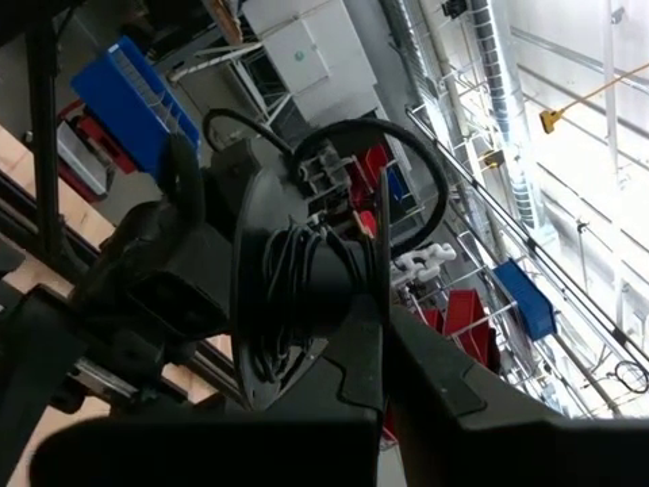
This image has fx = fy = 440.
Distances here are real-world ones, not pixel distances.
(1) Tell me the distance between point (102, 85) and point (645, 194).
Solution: 3.8 m
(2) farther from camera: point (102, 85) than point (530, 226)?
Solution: Nope
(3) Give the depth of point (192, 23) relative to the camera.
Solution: 2.8 m
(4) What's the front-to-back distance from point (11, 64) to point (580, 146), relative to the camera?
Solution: 1.8 m
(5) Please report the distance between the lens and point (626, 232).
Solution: 3.8 m
